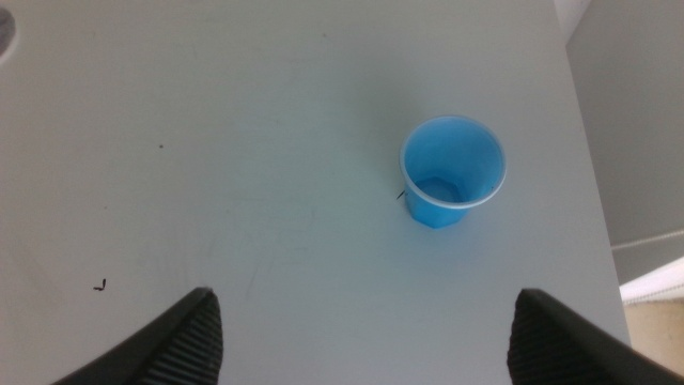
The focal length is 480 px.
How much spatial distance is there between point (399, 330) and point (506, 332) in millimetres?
80

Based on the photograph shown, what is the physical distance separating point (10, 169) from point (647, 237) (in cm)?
67.2

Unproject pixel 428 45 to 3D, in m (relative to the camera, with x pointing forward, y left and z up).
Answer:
(0.474, -0.084, 0.143)

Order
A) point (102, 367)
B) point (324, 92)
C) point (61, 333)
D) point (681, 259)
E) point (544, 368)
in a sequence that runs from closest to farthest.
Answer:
point (102, 367), point (544, 368), point (61, 333), point (324, 92), point (681, 259)

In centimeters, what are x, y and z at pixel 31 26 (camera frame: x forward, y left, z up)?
(48.5, 31.1, 16.6)

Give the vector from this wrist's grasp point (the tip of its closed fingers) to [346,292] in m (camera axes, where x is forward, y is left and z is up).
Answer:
(0.259, 0.003, -0.047)

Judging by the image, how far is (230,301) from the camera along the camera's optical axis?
376mm

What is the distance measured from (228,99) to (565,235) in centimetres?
31.9

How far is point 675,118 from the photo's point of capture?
53.3 cm

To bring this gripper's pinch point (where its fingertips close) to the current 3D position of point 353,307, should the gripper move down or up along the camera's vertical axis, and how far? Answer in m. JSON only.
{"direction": "down", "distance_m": 0.058}

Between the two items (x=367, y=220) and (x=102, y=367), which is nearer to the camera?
(x=102, y=367)

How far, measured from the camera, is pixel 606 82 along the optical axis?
0.67m

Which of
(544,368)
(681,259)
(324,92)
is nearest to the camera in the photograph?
(544,368)

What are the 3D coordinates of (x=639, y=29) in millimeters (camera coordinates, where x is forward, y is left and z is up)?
(596, -365, 199)

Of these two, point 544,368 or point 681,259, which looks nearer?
point 544,368

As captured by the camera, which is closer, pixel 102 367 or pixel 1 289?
pixel 102 367

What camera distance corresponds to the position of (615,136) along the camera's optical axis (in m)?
0.65

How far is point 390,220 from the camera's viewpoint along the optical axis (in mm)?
402

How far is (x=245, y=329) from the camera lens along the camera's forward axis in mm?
367

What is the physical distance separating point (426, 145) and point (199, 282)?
0.678 feet

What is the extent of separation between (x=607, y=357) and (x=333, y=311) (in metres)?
0.30

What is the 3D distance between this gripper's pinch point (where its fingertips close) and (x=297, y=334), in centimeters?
26.2

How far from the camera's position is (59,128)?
0.44 meters

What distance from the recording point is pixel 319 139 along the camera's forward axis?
434 millimetres

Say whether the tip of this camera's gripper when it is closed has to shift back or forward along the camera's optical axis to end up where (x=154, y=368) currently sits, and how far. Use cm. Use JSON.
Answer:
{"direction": "back", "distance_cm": 3.8}

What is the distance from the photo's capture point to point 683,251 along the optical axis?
512 mm

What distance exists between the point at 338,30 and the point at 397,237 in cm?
22.3
